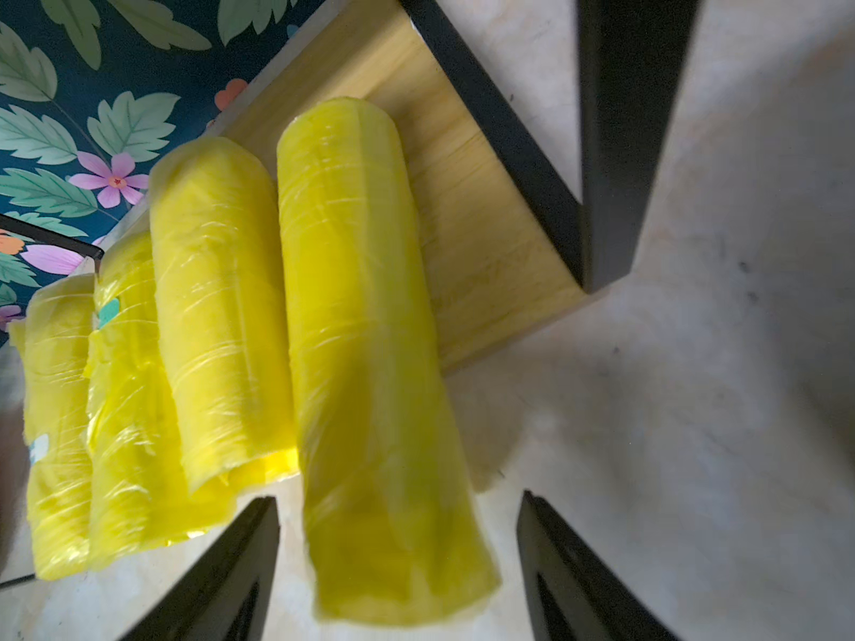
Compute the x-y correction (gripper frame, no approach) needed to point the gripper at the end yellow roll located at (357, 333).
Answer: 0.013 metres to the left, then 0.038 metres up.
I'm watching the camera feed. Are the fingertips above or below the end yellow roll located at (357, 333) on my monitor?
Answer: Below.
